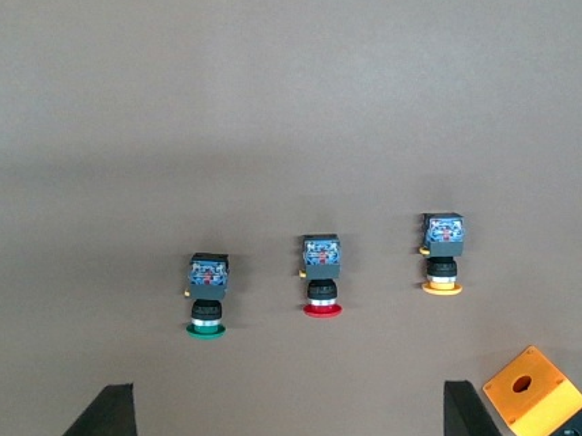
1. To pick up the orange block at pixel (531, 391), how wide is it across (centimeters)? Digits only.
7.0
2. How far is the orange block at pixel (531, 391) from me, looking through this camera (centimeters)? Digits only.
50.3
